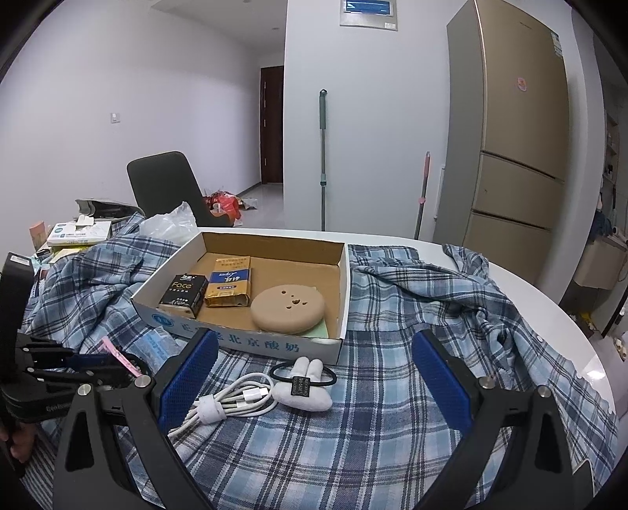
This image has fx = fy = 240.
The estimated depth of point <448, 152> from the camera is 109.1 centimetres.
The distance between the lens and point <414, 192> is 129.0 centimetres.
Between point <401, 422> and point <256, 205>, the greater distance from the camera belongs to point <256, 205>.
